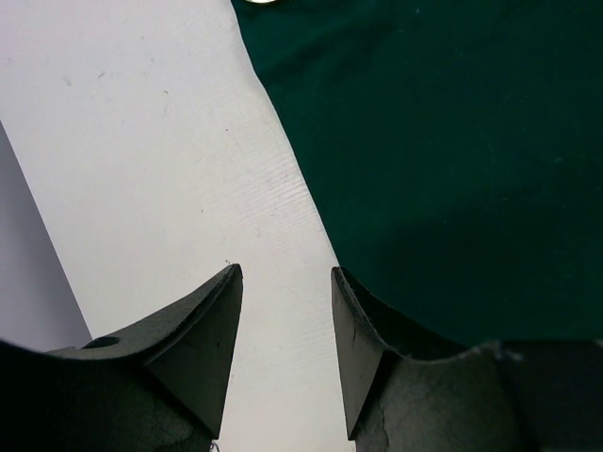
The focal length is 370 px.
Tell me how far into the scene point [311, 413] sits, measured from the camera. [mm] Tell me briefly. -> Close to 327 mm.
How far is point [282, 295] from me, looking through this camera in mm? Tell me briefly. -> 321 mm or so.
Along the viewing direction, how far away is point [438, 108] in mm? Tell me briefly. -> 268 mm from the camera.
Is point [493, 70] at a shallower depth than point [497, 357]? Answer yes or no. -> No
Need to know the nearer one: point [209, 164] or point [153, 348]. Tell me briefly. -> Point [153, 348] is nearer the lens.
